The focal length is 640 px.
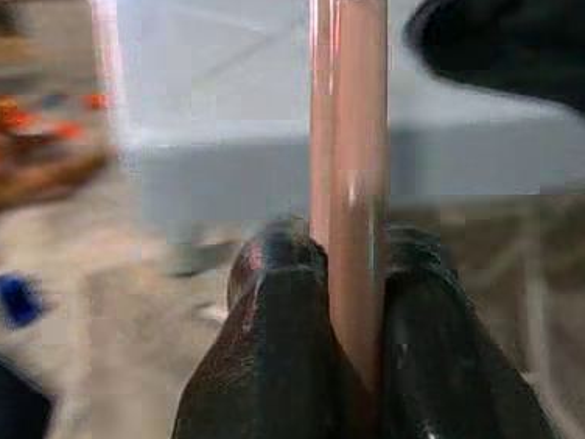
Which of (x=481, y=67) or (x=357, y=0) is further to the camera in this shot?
(x=481, y=67)

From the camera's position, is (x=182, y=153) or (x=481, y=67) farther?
(x=481, y=67)

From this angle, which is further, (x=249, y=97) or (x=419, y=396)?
(x=249, y=97)

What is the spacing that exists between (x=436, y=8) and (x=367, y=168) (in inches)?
12.20

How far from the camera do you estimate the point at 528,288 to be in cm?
90.2

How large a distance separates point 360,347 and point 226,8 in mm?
381

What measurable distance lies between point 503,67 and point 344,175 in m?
0.27

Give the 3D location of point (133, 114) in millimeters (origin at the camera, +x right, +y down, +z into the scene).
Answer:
(-69, -46, 273)

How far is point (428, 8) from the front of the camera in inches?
13.92

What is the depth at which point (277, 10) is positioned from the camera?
1.341 ft

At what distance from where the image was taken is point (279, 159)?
0.857 feet

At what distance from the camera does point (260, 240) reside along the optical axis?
0.273ft

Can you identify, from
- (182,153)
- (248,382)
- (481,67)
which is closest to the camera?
(248,382)

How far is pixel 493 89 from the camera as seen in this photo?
29.9cm

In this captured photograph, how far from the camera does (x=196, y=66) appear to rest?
0.32 meters

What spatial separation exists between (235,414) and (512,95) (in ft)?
0.89

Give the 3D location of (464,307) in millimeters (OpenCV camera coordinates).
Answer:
(19, 10, 69)

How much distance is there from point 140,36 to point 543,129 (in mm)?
224

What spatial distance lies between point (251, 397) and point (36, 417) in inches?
16.00

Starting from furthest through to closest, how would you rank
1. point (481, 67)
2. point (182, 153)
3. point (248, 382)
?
point (481, 67)
point (182, 153)
point (248, 382)

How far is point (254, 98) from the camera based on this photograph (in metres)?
0.29

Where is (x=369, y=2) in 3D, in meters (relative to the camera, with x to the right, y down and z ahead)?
(0.009, -0.025, 0.072)

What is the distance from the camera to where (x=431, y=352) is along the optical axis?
0.06 meters
